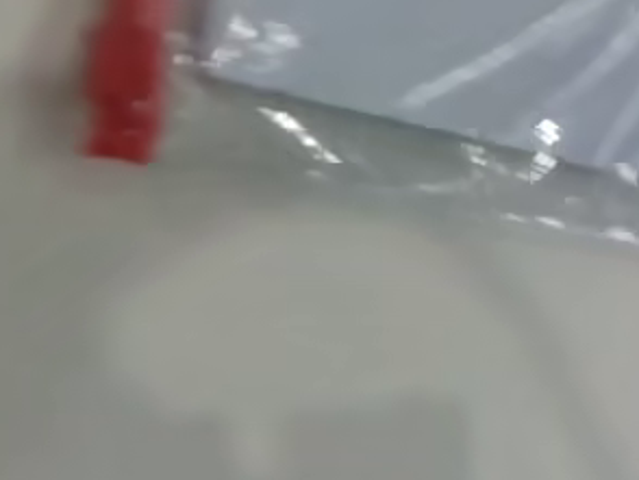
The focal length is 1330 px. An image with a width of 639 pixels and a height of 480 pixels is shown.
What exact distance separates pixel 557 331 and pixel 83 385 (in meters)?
0.082

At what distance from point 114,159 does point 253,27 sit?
0.031 metres

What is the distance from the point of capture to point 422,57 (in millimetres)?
217

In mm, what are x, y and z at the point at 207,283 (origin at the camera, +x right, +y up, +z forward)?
(-18, -7, 208)

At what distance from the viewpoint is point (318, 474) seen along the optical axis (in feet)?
0.705

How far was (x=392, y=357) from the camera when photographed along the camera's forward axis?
0.717 feet

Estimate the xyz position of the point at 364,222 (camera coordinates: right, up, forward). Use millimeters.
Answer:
(7, 3, 216)

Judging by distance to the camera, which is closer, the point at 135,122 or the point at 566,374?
the point at 135,122

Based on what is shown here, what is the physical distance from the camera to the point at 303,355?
213 mm

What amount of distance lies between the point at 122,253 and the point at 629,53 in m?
0.093

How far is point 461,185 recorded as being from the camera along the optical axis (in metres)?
0.221

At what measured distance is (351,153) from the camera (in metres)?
0.215

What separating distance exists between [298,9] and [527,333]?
66 millimetres

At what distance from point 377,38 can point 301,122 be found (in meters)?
0.018

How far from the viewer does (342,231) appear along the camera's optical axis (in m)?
0.215

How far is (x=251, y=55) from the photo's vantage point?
0.681 feet

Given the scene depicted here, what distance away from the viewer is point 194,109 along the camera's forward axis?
0.206m

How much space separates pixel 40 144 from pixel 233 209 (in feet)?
0.102

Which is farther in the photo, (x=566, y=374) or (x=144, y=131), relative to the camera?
(x=566, y=374)

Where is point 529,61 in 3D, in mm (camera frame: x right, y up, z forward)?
(34, 29, 223)
